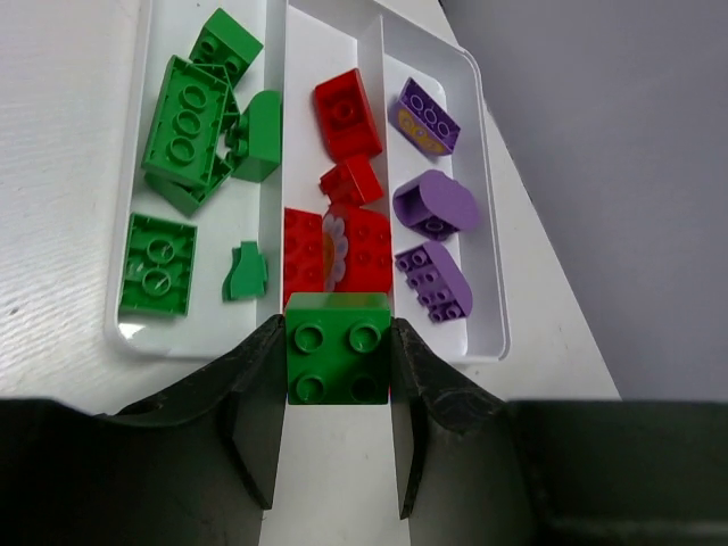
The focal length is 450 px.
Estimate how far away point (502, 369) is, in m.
0.389
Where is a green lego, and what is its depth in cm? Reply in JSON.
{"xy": [337, 332], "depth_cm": 13.9}
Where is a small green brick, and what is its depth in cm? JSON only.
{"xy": [254, 139], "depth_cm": 25.1}
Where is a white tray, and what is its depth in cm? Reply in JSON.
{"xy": [316, 40], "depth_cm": 33.9}
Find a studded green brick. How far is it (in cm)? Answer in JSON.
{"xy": [225, 44], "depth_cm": 25.3}
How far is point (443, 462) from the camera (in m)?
0.051
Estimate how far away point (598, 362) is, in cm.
49.0
